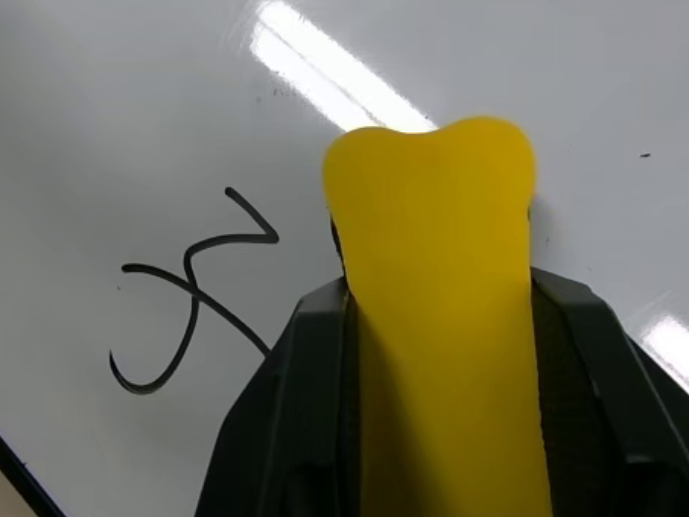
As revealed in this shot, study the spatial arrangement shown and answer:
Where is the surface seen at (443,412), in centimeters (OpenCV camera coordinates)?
(1.5, 2.3, 8.8)

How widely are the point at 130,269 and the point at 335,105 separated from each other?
2.31 inches

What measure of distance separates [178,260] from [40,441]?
51 mm

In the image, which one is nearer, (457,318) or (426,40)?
(457,318)

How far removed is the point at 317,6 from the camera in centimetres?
13.6

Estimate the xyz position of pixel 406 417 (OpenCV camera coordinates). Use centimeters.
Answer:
(0.9, 2.3, 8.9)

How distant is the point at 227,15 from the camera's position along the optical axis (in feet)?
0.460

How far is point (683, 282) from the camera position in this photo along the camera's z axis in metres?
0.114

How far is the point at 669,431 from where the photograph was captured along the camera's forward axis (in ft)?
0.205

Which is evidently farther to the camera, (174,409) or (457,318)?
(174,409)

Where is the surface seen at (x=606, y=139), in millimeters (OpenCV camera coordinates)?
(54, -25, 120)

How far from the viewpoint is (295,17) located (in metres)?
0.137

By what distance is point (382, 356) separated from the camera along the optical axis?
0.090m

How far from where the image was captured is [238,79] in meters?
0.138

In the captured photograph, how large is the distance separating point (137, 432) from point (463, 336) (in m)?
0.080

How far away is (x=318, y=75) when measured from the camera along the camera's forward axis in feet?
0.441

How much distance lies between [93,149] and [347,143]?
0.074 m

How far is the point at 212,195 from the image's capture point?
0.135 metres

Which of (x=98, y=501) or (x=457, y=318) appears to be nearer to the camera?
(x=457, y=318)

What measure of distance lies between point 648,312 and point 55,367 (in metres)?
0.127
